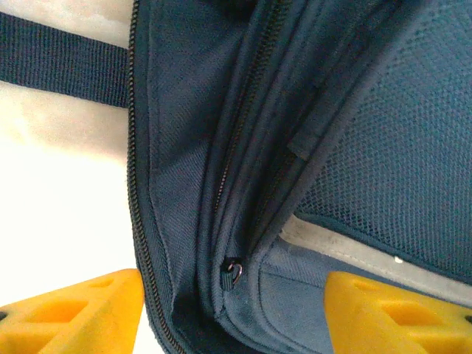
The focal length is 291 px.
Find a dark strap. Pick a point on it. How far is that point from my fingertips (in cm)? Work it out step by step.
Where the fingertips would meet: pixel (233, 285), depth ≈ 9.4 cm
Dark strap: pixel (63, 63), depth ≈ 11.7 cm
Ahead = object depth - fingertip depth = 11.7 - 9.4 = 2.3 cm
Right of the fingertips ≈ -6.9 cm
Down from the fingertips ≈ -8.2 cm
Distance = √(ahead² + right² + down²) = √(2.3² + (-6.9)² + (-8.2)²) = 11.0 cm
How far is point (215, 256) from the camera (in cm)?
10.6
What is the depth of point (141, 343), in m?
0.176
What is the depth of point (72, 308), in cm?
7.3
